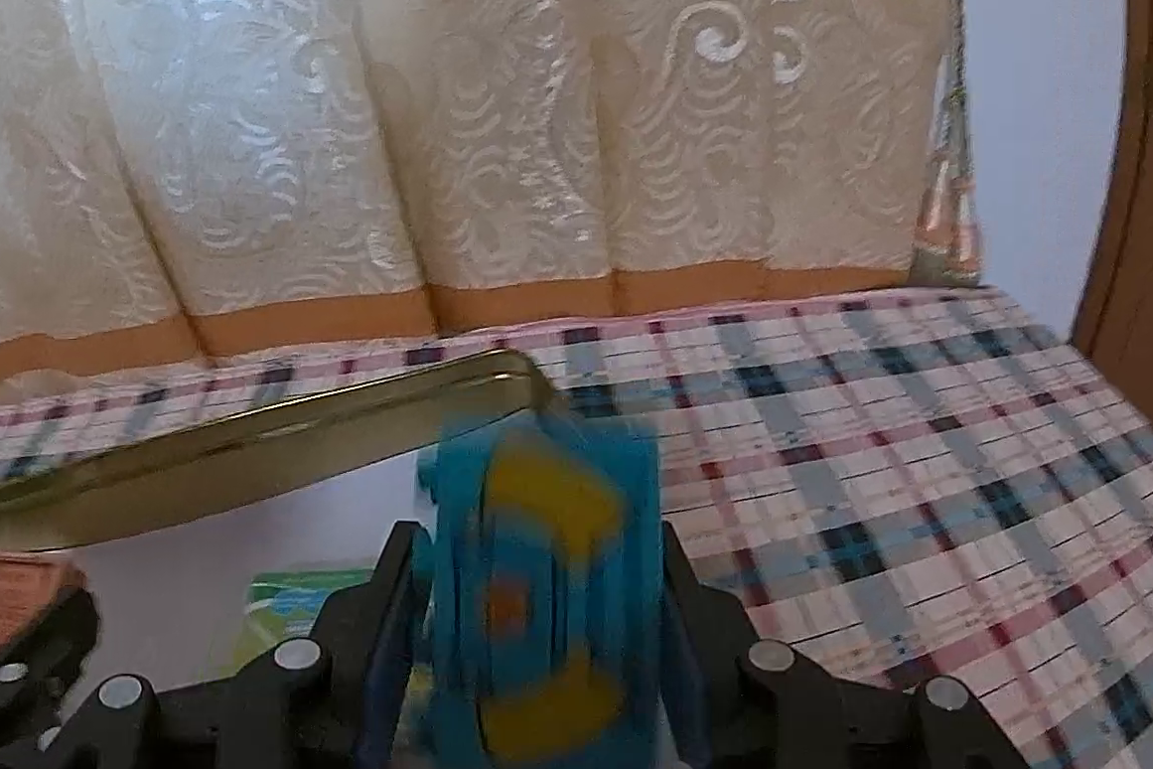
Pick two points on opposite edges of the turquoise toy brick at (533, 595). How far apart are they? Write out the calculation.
True size ~ 3.7 cm
Edge pixels: (431, 596), (661, 594)
Apparent size = sqrt((661 - 431)**2 + (596 - 594)**2) = 230 px
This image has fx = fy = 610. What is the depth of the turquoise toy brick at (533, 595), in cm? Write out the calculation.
Distance = focal length * true size / apparent size = 610 * 3.7 / 230 = 9.8 cm
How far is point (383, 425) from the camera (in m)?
0.234
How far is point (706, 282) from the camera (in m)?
0.337
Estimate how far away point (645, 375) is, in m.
0.297
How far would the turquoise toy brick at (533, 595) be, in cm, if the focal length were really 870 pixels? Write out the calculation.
Distance = focal length * true size / apparent size = 870 * 3.7 / 230 = 14.0 cm
